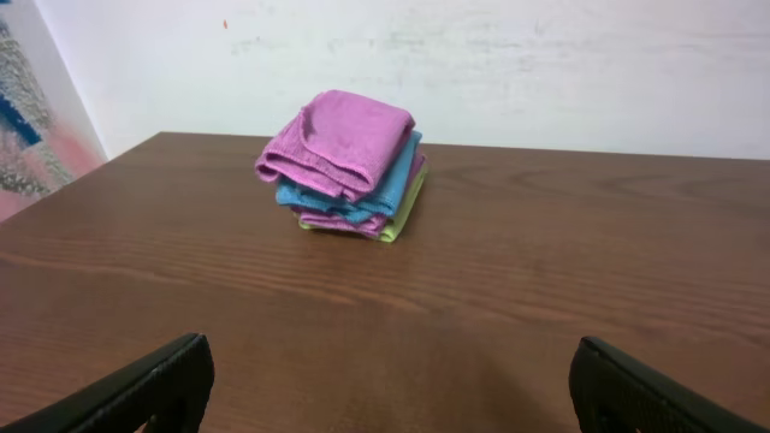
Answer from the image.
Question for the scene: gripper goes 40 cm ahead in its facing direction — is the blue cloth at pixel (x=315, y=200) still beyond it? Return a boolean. false
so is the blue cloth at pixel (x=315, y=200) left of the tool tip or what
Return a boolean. true
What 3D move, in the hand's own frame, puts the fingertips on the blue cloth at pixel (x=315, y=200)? 7.0 cm left, then 8.0 cm down, then 27.5 cm forward
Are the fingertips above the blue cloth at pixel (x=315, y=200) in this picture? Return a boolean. false
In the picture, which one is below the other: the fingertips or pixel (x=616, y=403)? pixel (x=616, y=403)
